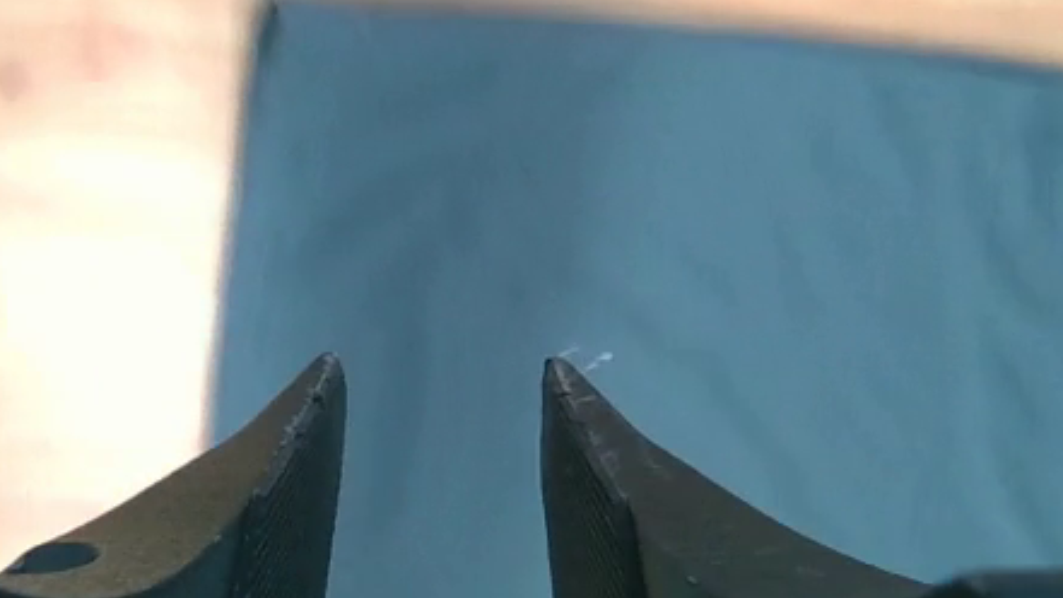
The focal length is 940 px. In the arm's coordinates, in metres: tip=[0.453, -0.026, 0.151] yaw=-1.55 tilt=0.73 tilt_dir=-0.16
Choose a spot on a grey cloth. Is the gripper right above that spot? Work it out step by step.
Grey cloth: pixel (890, 285)
Where the gripper would land: (371, 265)
Offset right in the picture ≈ 0.177 m
Offset up in the picture ≈ -0.010 m
Picture right, in the arm's axes = (cos(yaw), sin(yaw)) = (cos(-1.55), sin(-1.55)) = (0.021, -1.000)
Picture up, in the arm's axes = (-sin(yaw), cos(yaw)) = (1.000, 0.021)
Move = offset right × picture right + offset up × picture up = 0.177 × (0.021, -1.000) + (-0.010) × (1.000, 0.021) = (-0.006, -0.177) m
Goal = tip + move = (0.453, -0.026) + (-0.006, -0.177) = (0.447, -0.203) m
Length of the move = √((-0.006)² + (-0.177)²) = 0.177 m
Lined up (within 0.02 m)? 0.177 ≥ 0.02, so no
